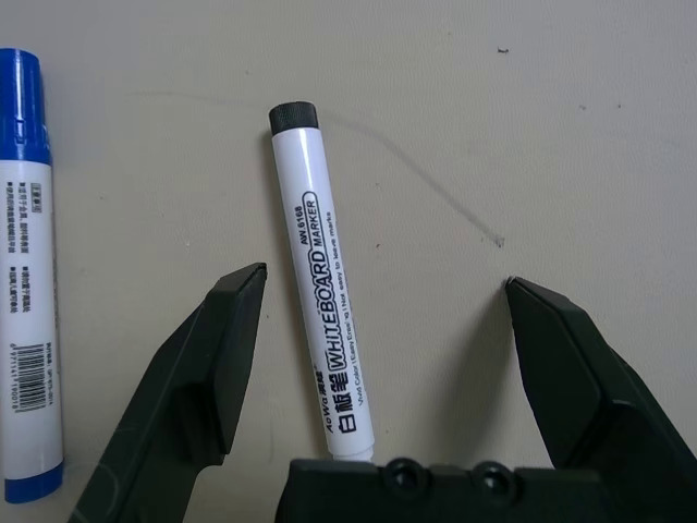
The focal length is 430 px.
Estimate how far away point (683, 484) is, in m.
0.065
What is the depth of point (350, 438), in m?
0.123
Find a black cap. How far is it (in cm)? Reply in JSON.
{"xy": [291, 114], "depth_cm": 11.9}
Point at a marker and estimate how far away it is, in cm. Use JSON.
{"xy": [298, 147], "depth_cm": 11.8}
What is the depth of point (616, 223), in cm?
13.0
